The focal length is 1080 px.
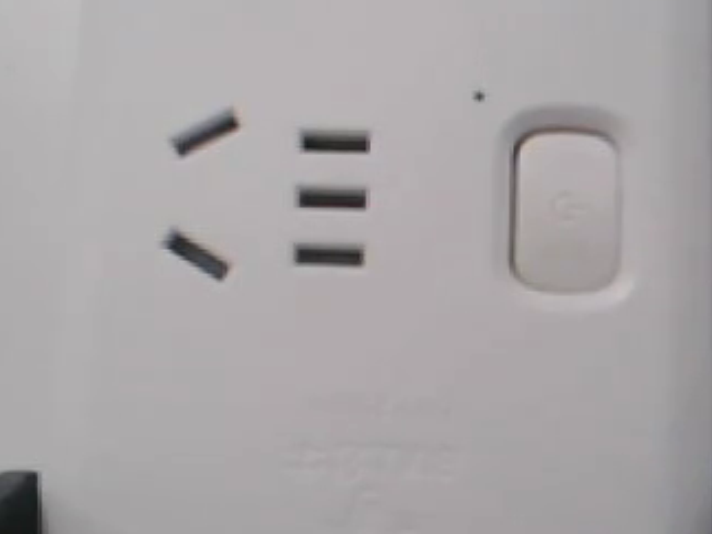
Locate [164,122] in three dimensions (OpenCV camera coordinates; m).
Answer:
(-0.021, -0.015, 0.117)

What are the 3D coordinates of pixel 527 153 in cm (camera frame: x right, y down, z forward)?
(1.8, -1.2, 11.4)

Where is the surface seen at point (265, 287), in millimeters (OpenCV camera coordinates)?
(-9, 2, 113)

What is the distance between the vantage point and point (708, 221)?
0.115 meters

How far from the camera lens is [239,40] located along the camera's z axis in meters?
0.118

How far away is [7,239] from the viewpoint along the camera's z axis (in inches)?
5.69

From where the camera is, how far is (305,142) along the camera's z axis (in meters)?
0.116

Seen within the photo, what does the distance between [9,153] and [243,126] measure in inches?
1.80

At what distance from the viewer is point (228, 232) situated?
114 millimetres

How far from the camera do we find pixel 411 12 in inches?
4.64

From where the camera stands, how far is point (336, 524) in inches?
4.21

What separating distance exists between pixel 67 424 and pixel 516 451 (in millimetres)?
46

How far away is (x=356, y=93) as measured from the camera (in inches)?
4.59

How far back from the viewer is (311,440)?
10.9 cm

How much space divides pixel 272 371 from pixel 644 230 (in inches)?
1.62

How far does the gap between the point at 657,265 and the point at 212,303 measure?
1.82 inches

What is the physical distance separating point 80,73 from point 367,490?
0.055 m

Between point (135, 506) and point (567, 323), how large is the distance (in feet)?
0.155
